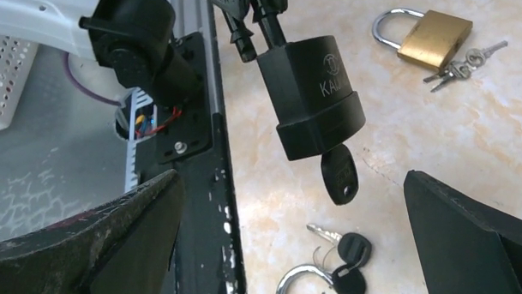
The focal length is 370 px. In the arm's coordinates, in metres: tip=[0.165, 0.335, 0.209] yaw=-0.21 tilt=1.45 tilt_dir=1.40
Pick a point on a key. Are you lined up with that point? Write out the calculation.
Key: pixel (348, 279)
Spot straight below the gripper: (370, 275)
Gap right in the image ~ -0.017 m
Gap up in the image ~ -0.004 m
Image right, in the arm's axes = (cos(yaw), sin(yaw)) = (cos(-0.21), sin(-0.21)) = (0.978, -0.208)
Image up, in the arm's axes = (-sin(yaw), cos(yaw)) = (0.208, 0.978)
Move = gap right * image right + gap up * image up = -0.017 * (0.978, -0.208) + (-0.004) * (0.208, 0.978) = (-0.017, 0.000) m
New position = tip + move = (0.165, 0.335) + (-0.017, 0.000) = (0.148, 0.335) m
Distance to move = sqrt((-0.017)**2 + 0.000**2) = 0.017 m
Lined up (within 0.02 m)? 0.017 < 0.02, so yes
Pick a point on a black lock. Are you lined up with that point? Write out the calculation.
Black lock: pixel (315, 100)
Spot straight below the gripper: (370, 275)
Gap right in the image ~ 0.011 m (as if seen from straight overhead; perspective puts the point's pixel left of the landing spot)
Gap up in the image ~ 0.030 m
Image right, in the arm's axes = (cos(yaw), sin(yaw)) = (cos(-0.21), sin(-0.21)) = (0.978, -0.208)
Image up, in the arm's axes = (-sin(yaw), cos(yaw)) = (0.208, 0.978)
Move = gap right * image right + gap up * image up = 0.011 * (0.978, -0.208) + 0.030 * (0.208, 0.978) = (0.017, 0.027) m
New position = tip + move = (0.165, 0.335) + (0.017, 0.027) = (0.182, 0.362) m
Distance to move = sqrt(0.017**2 + 0.027**2) = 0.032 m
Lined up (within 0.02 m)? 0.032 >= 0.02, so no
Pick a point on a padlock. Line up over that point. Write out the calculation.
Padlock: pixel (434, 40)
Spot straight below the gripper: (370, 275)
Gap right in the image ~ 0.091 m
Gap up in the image ~ 0.218 m
Image right, in the arm's axes = (cos(yaw), sin(yaw)) = (cos(-0.21), sin(-0.21)) = (0.978, -0.208)
Image up, in the arm's axes = (-sin(yaw), cos(yaw)) = (0.208, 0.978)
Move = gap right * image right + gap up * image up = 0.091 * (0.978, -0.208) + 0.218 * (0.208, 0.978) = (0.134, 0.194) m
New position = tip + move = (0.165, 0.335) + (0.134, 0.194) = (0.299, 0.529) m
Distance to move = sqrt(0.134**2 + 0.194**2) = 0.236 m
Lined up before moving (within 0.02 m)? 0.236 >= 0.02, so no
